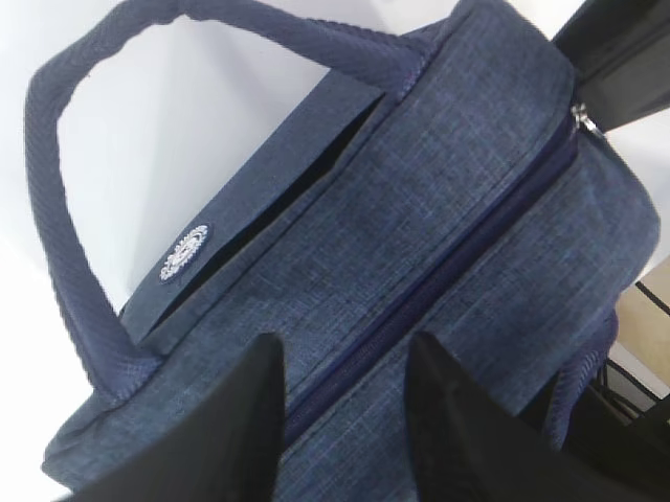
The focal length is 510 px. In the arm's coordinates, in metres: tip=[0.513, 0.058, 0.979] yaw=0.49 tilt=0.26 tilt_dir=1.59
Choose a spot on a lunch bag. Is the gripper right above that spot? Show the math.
Lunch bag: pixel (419, 209)
Where the gripper would land: (326, 324)
Error right in the image ≈ 0.028 m
Error up in the image ≈ 0.037 m
Image right, in the arm's axes = (cos(yaw), sin(yaw)) = (cos(0.49), sin(0.49)) = (0.882, 0.471)
Image up, in the arm's axes = (-sin(yaw), cos(yaw)) = (-0.471, 0.882)
Move = error right * image right + error up * image up = 0.028 * (0.882, 0.471) + 0.037 * (-0.471, 0.882) = (0.007, 0.046) m
Target = tip + move = (0.513, 0.058) + (0.007, 0.046) = (0.520, 0.104) m
Distance to move = sqrt(0.007^2 + 0.046^2) = 0.047 m
Lined up (within 0.02 m)? 0.047 >= 0.02, so no
